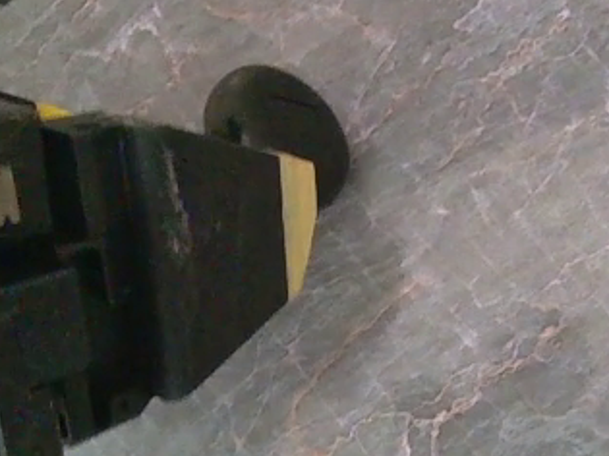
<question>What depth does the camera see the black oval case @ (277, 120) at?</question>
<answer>22.3 centimeters</answer>
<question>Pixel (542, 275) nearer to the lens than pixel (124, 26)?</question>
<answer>Yes</answer>
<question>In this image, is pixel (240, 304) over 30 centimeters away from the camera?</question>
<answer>No</answer>
